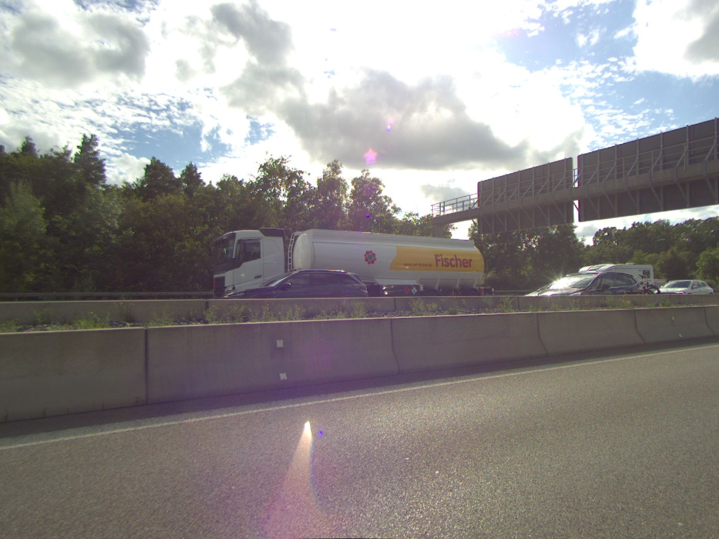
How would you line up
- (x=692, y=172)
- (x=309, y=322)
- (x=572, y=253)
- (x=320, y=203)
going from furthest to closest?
(x=572, y=253), (x=320, y=203), (x=692, y=172), (x=309, y=322)

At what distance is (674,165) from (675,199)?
2.23 metres

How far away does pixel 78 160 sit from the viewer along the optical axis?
49486 mm

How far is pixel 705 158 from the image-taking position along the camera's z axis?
22260mm

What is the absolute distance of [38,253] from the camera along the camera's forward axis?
1071 inches

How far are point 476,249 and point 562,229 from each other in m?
36.2

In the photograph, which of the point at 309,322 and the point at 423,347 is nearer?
the point at 309,322

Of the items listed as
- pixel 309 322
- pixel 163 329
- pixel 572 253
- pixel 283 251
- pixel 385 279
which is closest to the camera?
pixel 163 329

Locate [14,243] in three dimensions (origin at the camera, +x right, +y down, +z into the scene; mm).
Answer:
(-21739, -1570, 27472)

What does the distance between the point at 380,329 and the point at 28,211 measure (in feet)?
99.9

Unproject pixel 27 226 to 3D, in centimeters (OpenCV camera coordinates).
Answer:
(-2061, -255, 2708)

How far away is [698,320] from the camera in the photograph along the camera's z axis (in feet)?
40.2

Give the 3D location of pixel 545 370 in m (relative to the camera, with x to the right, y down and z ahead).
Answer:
(2.98, 1.56, 7.15)

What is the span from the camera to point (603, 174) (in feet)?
87.9

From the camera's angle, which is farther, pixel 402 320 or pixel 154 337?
pixel 402 320

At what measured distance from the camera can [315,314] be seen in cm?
712

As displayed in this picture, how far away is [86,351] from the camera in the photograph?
187 inches

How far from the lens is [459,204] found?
38194mm

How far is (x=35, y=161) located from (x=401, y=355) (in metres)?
57.0

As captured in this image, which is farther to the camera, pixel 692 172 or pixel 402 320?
pixel 692 172

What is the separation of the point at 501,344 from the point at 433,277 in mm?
13132

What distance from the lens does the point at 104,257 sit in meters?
29.7

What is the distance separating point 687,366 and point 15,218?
3388 centimetres
